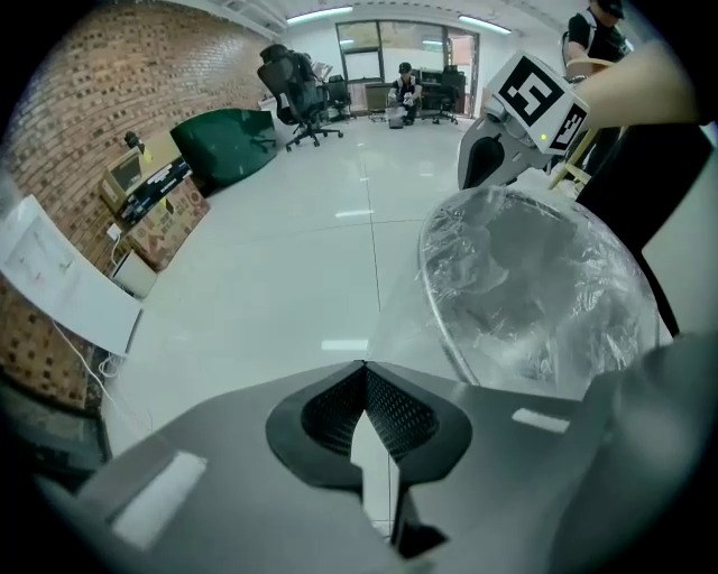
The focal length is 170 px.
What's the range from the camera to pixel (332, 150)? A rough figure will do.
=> 128 cm
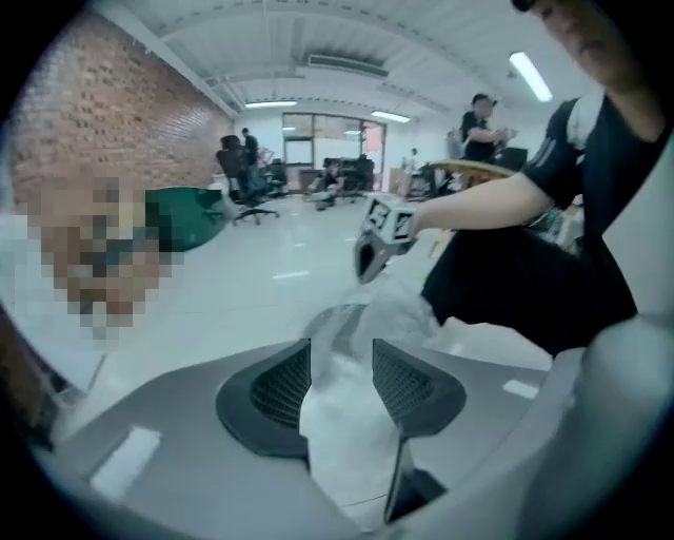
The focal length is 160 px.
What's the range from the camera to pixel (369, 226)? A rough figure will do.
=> 30 cm
